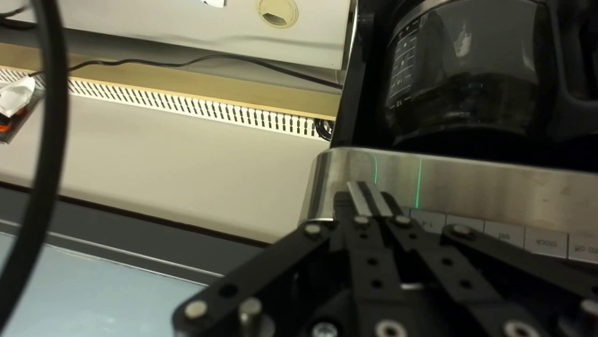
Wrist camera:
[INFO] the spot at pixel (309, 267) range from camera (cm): 11.5
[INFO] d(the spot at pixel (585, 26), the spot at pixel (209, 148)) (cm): 51.1
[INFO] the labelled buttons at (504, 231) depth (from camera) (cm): 15.1
